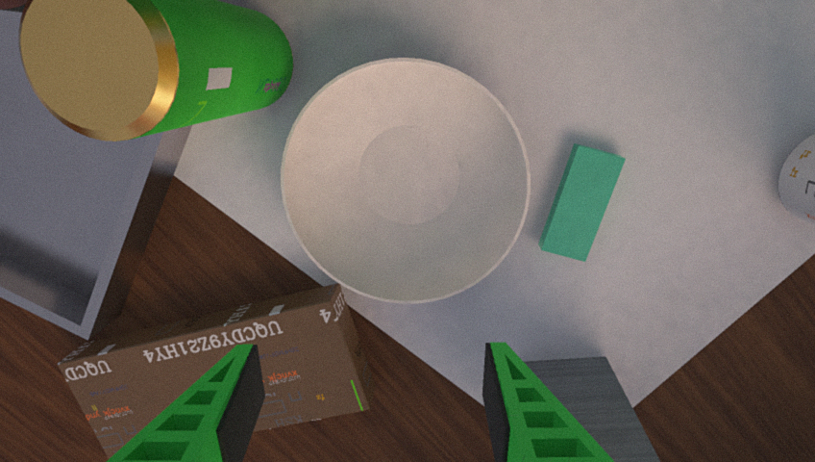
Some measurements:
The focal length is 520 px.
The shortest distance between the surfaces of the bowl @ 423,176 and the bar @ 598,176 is 27 mm.
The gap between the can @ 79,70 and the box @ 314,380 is 114 mm.
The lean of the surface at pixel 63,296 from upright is 0 deg.
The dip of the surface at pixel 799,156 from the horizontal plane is 90 deg.
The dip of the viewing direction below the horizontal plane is 71 deg.
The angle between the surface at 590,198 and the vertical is 90 deg.
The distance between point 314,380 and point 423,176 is 142 mm.
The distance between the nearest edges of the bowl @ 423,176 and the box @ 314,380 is 19 mm.
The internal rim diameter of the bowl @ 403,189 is 126 mm.
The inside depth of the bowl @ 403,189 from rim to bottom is 35 mm.
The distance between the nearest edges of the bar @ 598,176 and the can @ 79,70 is 161 mm.
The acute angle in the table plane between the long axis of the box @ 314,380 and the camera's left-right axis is 16 deg.
